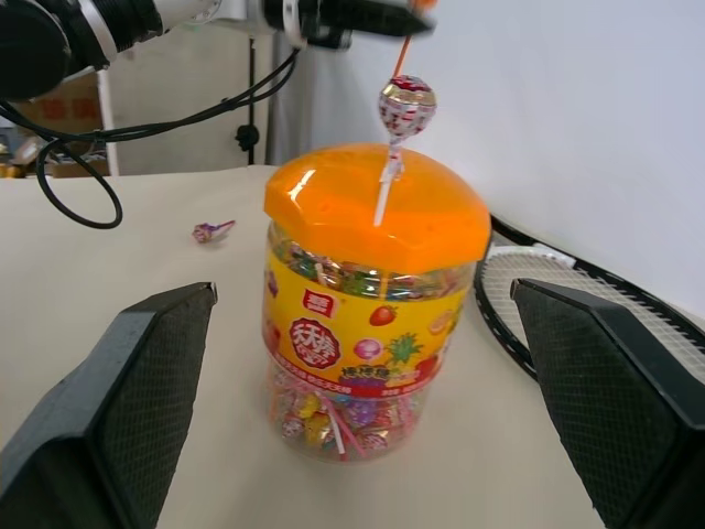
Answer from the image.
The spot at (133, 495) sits 0.06 meters from the camera.
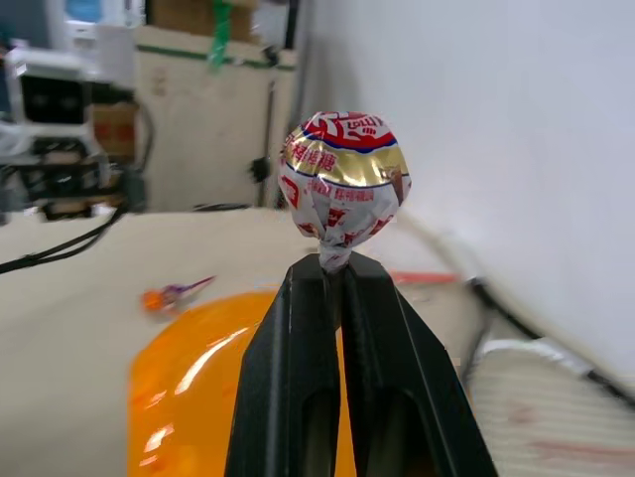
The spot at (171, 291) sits 0.49 meters from the camera.
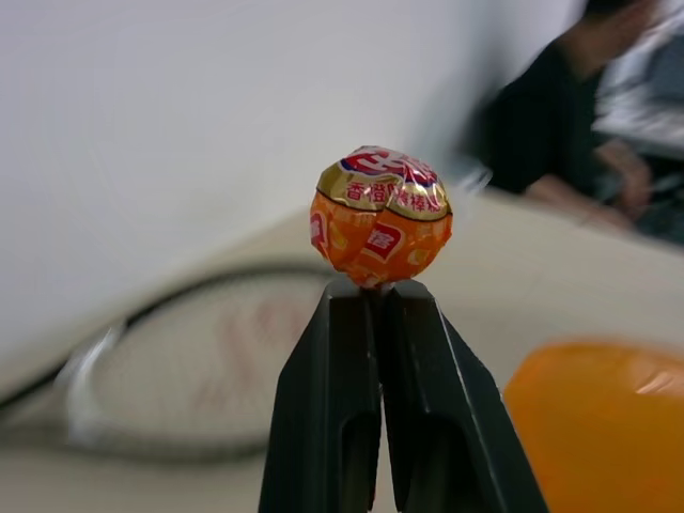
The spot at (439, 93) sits 0.85 meters from the camera.
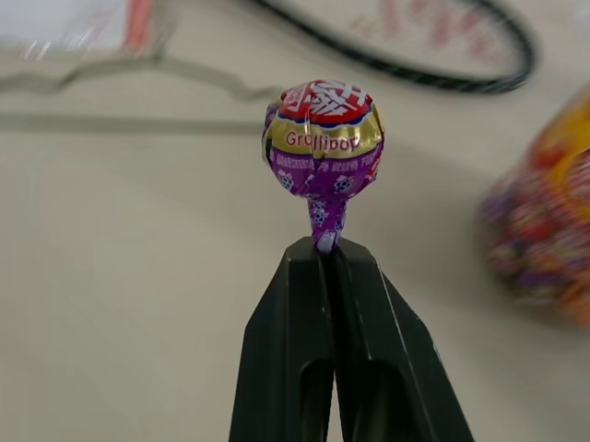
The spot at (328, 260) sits 0.09 meters from the camera.
